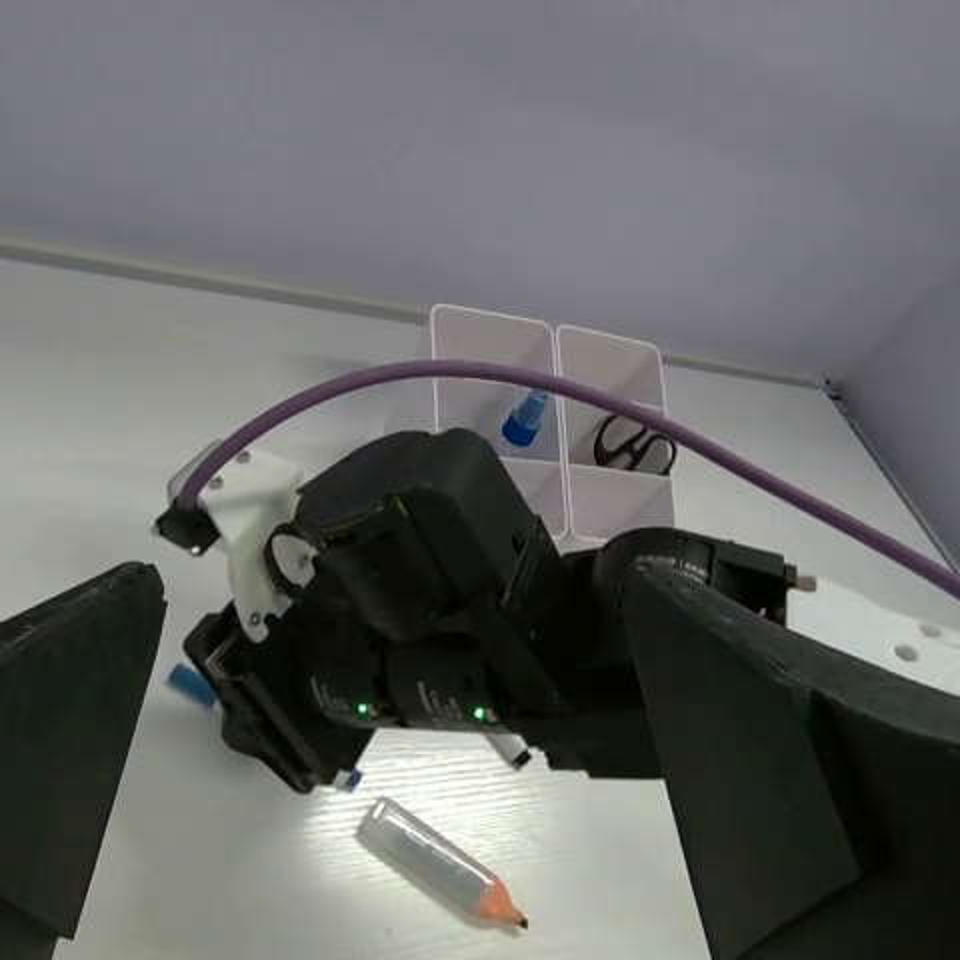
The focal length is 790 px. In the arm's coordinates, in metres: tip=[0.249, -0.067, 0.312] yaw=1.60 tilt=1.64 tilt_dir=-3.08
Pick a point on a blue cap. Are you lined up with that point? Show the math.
Blue cap: pixel (521, 429)
Going straight down, the gripper lands at: (189, 952)
Gap right in the picture ≈ 0.145 m
Gap up in the picture ≈ 0.298 m
Picture right, in the arm's axes = (cos(yaw), sin(yaw)) = (cos(1.60), sin(1.60)) = (-0.029, 1.000)
Picture up, in the arm's axes = (-sin(yaw), cos(yaw)) = (-1.000, -0.029)
Move = gap right * picture right + gap up * picture up = 0.145 * (-0.029, 1.000) + 0.298 * (-1.000, -0.029) = (-0.302, 0.136) m
New position = tip + move = (0.249, -0.067) + (-0.302, 0.136) = (-0.053, 0.069) m
Distance to move = sqrt((-0.302)^2 + 0.136^2) = 0.331 m
Lined up (within 0.02 m)? 0.331 >= 0.02, so no
